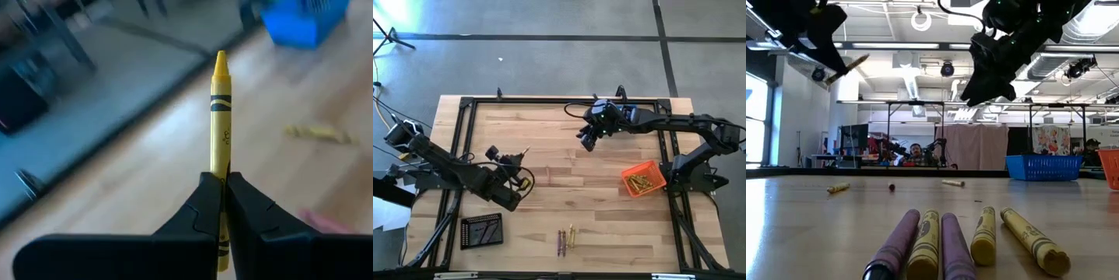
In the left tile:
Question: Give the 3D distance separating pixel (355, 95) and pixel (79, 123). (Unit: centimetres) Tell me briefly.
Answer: Straight-line distance, pixel (355, 95) to pixel (79, 123): 228.0 cm.

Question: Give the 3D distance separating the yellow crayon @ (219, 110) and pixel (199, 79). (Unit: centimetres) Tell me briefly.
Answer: Straight-line distance, the yellow crayon @ (219, 110) to pixel (199, 79): 41.5 cm.

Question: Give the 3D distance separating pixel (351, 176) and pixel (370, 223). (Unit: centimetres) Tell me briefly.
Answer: Straight-line distance, pixel (351, 176) to pixel (370, 223): 5.4 cm.

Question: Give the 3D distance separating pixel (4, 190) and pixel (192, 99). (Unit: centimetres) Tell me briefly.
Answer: Straight-line distance, pixel (4, 190) to pixel (192, 99): 218.0 cm.

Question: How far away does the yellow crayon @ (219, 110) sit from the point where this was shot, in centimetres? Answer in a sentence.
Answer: The yellow crayon @ (219, 110) has a depth from the camera of 9.9 cm.

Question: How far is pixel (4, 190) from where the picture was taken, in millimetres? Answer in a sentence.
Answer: Along the camera's viewing axis, pixel (4, 190) is 2033 mm out.

